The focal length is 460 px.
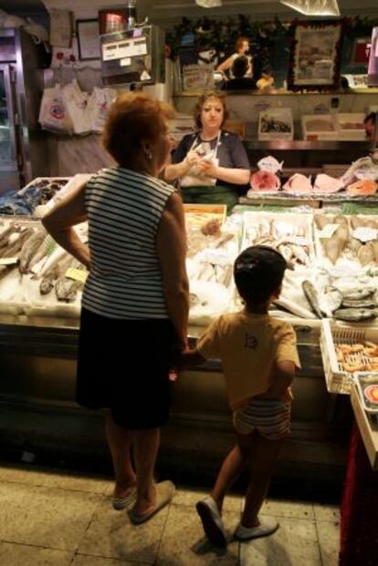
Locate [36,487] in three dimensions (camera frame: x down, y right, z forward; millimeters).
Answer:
(1099, -822, 2498)

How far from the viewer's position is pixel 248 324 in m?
1.79

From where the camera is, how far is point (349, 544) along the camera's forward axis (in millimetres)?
1839

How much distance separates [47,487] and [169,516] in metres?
0.70

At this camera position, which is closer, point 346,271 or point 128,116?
point 128,116

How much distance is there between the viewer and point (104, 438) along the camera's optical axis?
8.66 ft

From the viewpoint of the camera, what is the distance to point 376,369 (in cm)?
200

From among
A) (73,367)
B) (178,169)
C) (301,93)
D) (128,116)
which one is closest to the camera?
(128,116)

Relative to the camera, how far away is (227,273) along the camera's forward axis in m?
2.66

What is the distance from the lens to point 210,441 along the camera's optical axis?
2568 mm

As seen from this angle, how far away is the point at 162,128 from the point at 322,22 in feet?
11.1

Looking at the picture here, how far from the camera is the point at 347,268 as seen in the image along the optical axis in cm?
265

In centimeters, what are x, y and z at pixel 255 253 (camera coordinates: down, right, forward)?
(-11, 25, 172)

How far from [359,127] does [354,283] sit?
8.91ft

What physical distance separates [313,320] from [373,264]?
72 centimetres

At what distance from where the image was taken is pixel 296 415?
2.64 meters

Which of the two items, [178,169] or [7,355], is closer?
[7,355]

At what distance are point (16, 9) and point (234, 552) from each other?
660cm

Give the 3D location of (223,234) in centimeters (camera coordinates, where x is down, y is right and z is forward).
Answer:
(-32, 23, 312)

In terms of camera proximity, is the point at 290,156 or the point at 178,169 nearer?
the point at 178,169

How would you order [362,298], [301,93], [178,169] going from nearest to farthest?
1. [362,298]
2. [178,169]
3. [301,93]

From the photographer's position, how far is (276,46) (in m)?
4.87

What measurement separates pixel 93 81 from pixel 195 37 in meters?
1.58
